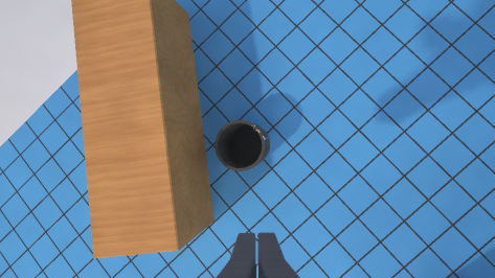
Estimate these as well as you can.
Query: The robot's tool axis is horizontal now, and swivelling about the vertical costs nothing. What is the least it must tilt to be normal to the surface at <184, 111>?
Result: 0°
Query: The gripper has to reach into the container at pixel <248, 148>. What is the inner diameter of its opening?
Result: 3cm
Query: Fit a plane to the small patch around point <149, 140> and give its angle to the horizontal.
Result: 0°
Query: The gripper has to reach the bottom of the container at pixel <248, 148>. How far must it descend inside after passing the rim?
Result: 3cm
